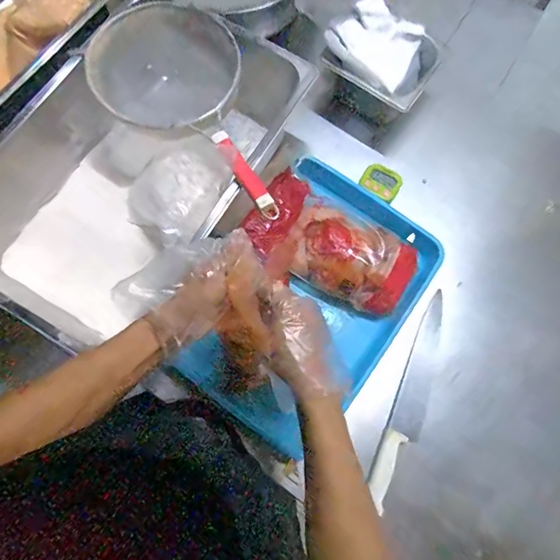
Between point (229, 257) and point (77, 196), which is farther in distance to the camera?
point (77, 196)

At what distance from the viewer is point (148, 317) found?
40.7 cm

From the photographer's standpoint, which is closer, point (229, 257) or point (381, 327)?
point (229, 257)

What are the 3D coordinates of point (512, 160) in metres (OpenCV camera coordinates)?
(0.379, -0.196, 0.677)

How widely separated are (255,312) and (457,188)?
1.600ft

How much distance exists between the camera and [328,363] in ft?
2.097

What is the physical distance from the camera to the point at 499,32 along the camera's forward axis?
2.170 feet

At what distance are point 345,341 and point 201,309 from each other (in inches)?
12.16

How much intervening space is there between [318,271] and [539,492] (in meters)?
0.436

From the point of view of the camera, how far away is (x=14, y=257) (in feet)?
2.123

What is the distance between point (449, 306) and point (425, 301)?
98 millimetres

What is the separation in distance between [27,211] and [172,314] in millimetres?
420

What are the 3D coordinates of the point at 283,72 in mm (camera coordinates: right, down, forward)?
(7, -360, 719)

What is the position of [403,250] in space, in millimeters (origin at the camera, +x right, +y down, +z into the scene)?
(196, -47, 658)

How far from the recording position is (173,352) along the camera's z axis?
0.412 meters

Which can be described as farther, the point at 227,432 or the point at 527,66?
the point at 527,66

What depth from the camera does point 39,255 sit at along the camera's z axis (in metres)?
0.654

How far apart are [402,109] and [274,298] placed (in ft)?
1.380

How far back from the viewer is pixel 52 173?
0.672 meters

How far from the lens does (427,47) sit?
69.3 cm

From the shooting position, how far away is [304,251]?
0.648m
